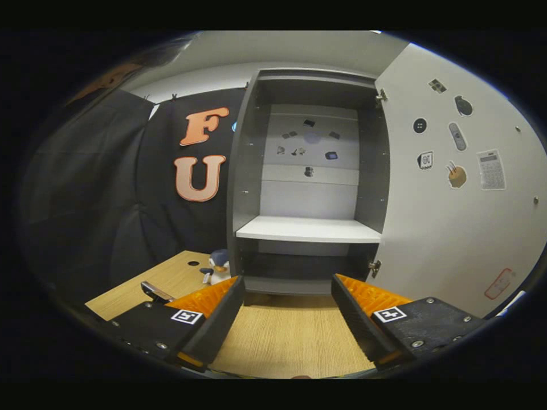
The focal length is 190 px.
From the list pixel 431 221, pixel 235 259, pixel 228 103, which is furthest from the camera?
pixel 228 103

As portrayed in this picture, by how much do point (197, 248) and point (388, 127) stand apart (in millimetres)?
1161

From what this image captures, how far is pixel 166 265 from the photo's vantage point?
70.8 centimetres

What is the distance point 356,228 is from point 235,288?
488mm

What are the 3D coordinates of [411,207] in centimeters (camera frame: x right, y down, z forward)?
(26.5, 0.4, 27.6)

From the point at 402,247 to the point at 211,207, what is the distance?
932 mm

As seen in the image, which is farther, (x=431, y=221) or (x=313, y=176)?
(x=313, y=176)

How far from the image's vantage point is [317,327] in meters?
0.386

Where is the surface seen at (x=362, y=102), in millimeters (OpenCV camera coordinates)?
(344, -474, 549)

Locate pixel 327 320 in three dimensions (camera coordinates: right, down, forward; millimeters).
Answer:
(153, 387, 411)

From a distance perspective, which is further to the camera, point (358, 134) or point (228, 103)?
point (228, 103)

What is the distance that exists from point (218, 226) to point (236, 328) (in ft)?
2.265

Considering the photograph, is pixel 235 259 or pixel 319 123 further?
pixel 319 123

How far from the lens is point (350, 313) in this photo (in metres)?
0.089

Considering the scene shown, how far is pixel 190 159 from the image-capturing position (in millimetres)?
978

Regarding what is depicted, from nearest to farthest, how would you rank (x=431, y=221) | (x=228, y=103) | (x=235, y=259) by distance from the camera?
(x=431, y=221) < (x=235, y=259) < (x=228, y=103)

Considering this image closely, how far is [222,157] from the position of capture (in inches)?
37.44

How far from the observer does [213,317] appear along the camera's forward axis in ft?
0.255

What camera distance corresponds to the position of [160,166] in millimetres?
1000

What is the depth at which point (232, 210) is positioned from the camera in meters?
0.428

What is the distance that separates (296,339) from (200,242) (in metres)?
0.856

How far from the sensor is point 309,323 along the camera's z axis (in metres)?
0.405

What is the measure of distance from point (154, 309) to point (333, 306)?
1.917ft
